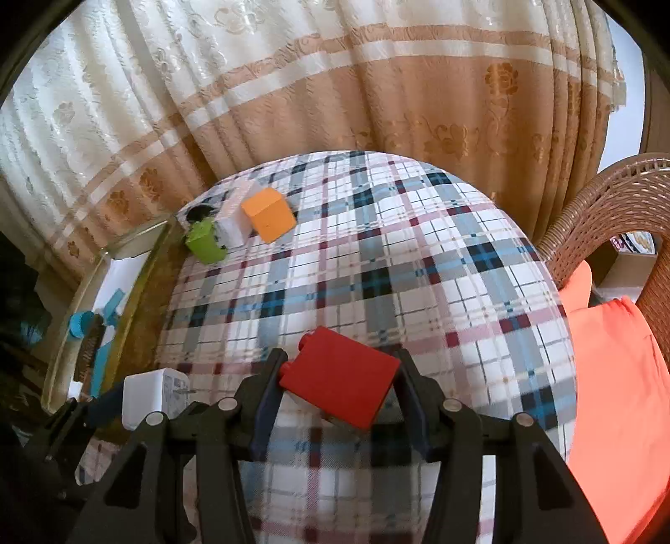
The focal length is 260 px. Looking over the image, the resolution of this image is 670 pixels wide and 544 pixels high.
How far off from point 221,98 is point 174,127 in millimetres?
125

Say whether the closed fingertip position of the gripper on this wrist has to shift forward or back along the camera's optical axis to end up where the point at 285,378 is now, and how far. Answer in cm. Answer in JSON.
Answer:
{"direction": "back", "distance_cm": 3.5}

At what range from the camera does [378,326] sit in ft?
0.524

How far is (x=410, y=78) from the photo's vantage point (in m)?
0.340

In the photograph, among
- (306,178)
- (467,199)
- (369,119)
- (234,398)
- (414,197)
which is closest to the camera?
(234,398)

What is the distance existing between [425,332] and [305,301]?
0.091 m

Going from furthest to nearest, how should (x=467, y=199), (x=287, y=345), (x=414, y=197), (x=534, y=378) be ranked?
1. (x=414, y=197)
2. (x=467, y=199)
3. (x=287, y=345)
4. (x=534, y=378)

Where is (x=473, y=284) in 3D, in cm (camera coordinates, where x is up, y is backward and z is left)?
(0.2, -15.2, -8.9)

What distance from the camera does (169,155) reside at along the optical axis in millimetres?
388

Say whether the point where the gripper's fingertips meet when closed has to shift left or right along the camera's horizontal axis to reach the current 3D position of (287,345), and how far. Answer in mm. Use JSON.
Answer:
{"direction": "left", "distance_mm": 36}

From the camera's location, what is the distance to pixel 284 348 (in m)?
0.172

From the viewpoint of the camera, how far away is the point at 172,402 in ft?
0.376

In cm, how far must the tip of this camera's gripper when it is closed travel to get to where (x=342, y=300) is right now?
6.0

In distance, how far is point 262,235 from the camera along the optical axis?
23.9 centimetres

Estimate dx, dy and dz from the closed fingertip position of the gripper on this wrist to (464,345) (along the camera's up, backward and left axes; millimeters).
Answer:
(4, -3, -71)

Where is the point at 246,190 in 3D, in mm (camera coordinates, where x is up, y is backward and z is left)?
(108, -257, 101)

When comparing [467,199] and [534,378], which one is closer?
[534,378]

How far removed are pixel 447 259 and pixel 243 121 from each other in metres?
0.395

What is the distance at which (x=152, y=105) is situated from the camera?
289mm

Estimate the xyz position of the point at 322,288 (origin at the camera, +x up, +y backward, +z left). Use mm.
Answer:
(0, -195, 12)

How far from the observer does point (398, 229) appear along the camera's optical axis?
207mm

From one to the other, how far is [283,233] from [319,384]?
189mm

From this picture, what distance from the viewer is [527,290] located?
0.443ft

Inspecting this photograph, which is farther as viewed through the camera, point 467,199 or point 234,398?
point 467,199

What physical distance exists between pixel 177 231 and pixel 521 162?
0.655 metres

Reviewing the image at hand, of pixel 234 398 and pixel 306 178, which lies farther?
pixel 306 178

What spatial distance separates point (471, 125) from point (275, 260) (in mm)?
467
